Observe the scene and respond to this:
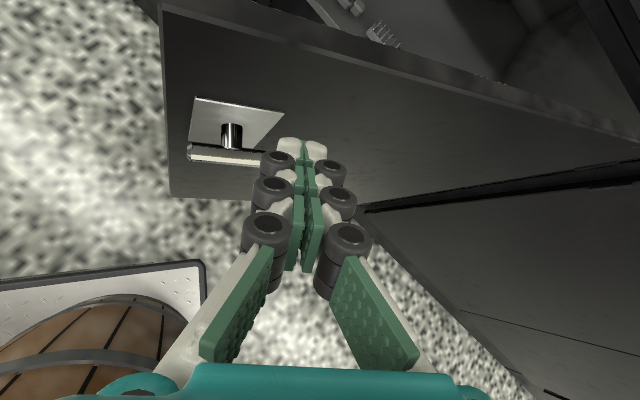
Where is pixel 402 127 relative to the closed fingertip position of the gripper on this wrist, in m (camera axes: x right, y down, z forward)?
(0.085, -0.053, 0.129)

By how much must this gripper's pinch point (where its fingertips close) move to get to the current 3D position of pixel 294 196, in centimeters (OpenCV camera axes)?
(0.1, 1.2, -3.9)

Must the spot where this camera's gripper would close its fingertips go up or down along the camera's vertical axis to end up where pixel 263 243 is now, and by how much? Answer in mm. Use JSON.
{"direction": "down", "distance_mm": 25}

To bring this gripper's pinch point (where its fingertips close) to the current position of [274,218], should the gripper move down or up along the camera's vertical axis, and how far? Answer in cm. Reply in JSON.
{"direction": "down", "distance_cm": 1.9}

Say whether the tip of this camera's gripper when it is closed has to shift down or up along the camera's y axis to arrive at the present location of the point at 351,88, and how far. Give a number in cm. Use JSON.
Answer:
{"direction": "up", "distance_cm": 6.2}

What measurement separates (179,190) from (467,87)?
1.987 feet

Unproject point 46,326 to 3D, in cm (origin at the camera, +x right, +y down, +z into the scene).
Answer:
(-39.9, 18.5, 44.3)

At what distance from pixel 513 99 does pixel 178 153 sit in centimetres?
34.2

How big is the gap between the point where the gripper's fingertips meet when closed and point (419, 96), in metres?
0.121

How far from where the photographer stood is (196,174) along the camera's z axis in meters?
0.486

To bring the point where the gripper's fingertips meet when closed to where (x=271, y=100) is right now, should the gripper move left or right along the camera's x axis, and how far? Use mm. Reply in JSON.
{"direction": "left", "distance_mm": 25}

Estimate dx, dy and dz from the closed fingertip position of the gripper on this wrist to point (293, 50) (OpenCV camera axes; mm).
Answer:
(-4, -66, 12)

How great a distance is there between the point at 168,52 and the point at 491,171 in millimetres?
472

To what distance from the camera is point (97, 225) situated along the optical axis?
825 mm

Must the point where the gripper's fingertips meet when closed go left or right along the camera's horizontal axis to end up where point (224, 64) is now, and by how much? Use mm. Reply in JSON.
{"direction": "left", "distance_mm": 45}

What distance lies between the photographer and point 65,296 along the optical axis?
65.7 cm

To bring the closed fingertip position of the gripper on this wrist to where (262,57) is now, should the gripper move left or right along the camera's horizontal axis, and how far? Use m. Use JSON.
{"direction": "left", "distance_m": 0.022}

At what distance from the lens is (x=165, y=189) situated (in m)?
0.907

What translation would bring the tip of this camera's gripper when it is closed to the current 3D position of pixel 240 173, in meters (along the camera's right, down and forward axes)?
(-0.116, -0.029, 0.331)

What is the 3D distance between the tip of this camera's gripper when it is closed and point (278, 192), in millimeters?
43
